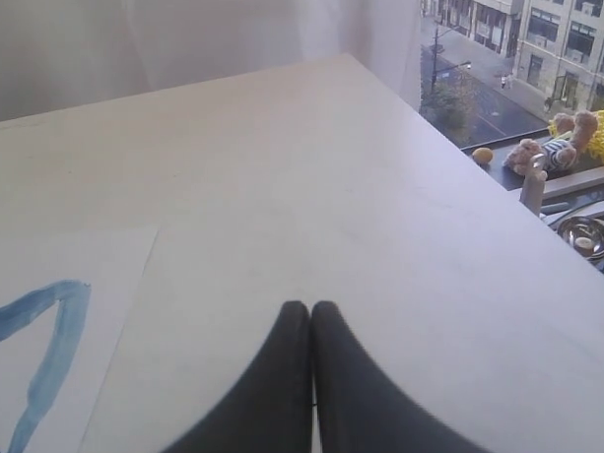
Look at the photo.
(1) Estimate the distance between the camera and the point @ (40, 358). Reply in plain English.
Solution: 33.0 cm from the camera.
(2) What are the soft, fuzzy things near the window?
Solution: Plush toys
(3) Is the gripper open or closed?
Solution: The gripper looks closed, or very nearly so.
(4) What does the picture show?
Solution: A mostly bare pale tabletop with a blue stroke on a white sheet at the left, a dark gripper at the bottom, and plush toys, a metal bowl and a window view of buildings at the right.
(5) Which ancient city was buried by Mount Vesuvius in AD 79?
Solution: Pompeii was buried by the eruption of Mount Vesuvius in AD 79.
